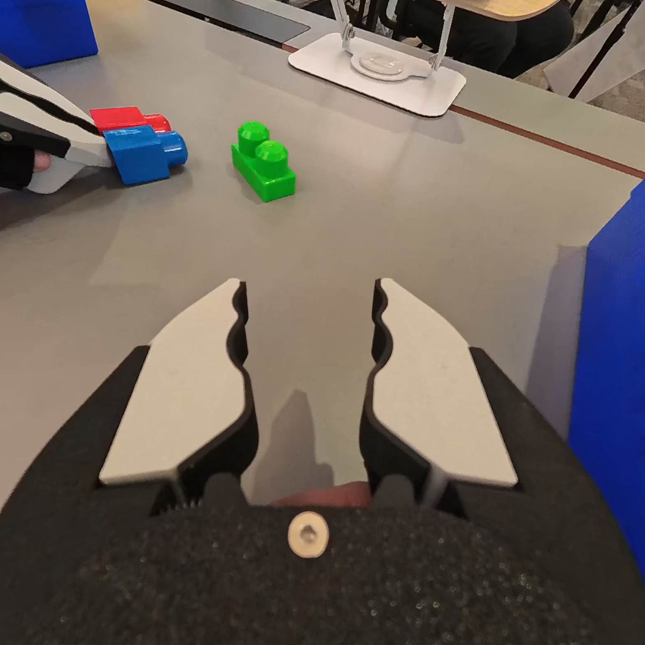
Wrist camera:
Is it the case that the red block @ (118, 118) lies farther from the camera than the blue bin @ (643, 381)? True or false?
True

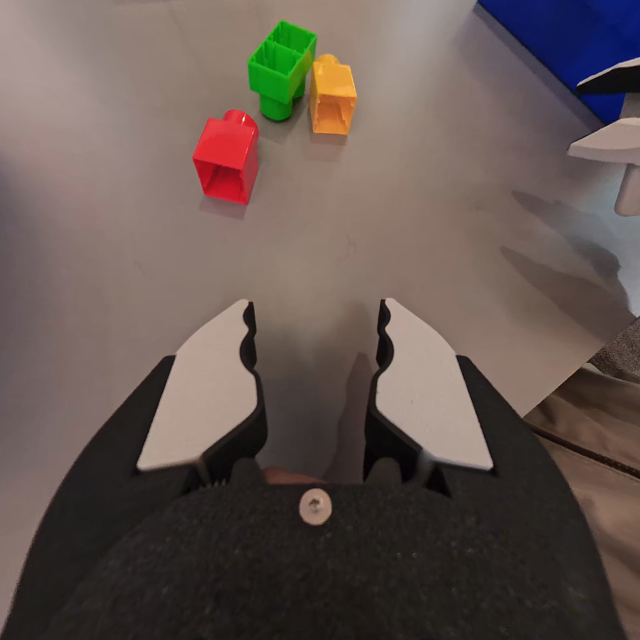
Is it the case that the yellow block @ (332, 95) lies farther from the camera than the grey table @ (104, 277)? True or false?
True

